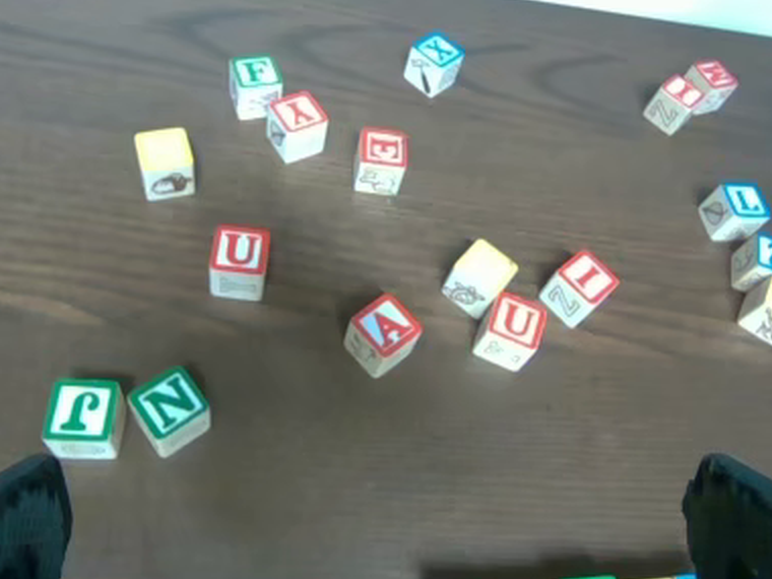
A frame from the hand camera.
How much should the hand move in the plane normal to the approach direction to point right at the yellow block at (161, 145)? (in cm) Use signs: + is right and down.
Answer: [-12.8, 4.0]
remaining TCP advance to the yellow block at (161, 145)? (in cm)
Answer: 31.8
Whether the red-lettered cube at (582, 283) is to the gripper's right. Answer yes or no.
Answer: yes
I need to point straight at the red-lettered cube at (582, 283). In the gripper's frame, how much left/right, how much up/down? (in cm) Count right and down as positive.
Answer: [12.7, 11.6]
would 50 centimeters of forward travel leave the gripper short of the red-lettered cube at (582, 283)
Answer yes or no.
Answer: no
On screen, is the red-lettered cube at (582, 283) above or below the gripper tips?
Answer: above
